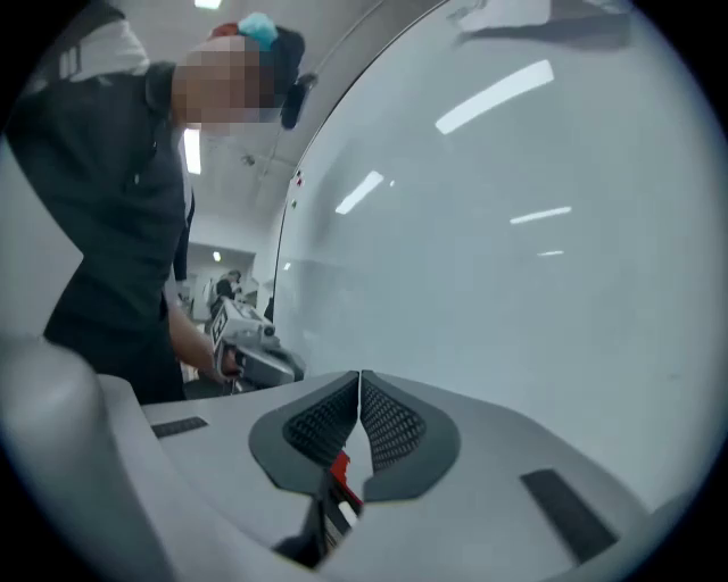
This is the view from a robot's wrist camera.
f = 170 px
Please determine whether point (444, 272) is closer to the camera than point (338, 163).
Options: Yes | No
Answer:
Yes
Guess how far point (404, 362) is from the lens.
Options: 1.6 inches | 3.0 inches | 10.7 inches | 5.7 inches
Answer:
5.7 inches
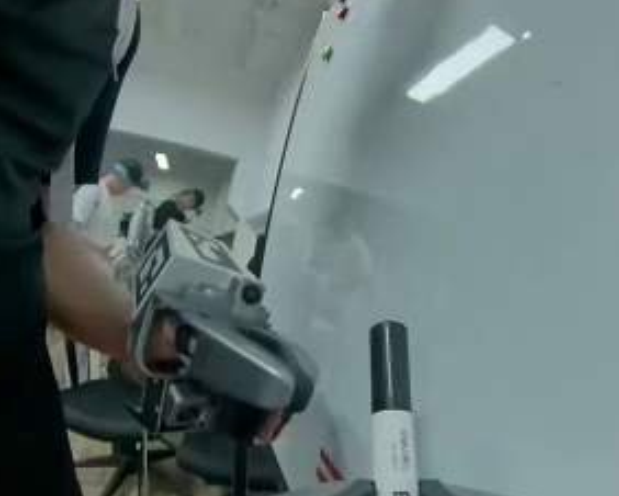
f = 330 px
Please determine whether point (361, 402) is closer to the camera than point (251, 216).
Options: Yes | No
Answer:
Yes
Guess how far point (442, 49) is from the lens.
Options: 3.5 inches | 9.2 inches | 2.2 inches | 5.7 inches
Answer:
9.2 inches
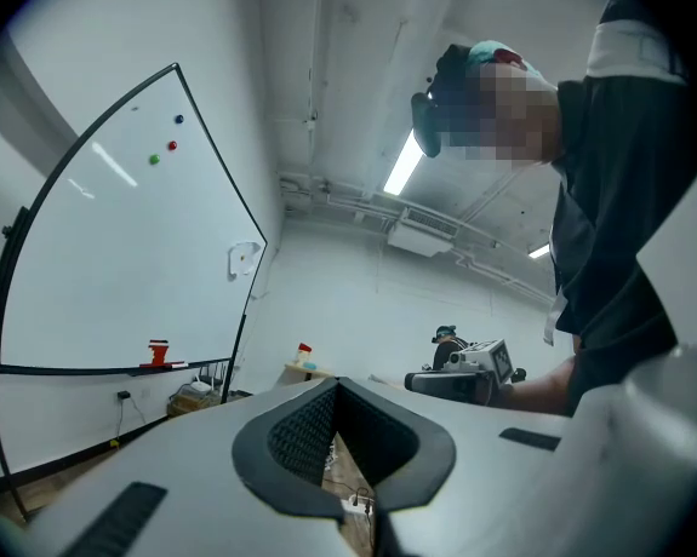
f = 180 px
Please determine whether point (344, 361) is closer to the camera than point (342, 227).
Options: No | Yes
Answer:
Yes
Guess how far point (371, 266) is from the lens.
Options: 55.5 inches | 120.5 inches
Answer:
120.5 inches
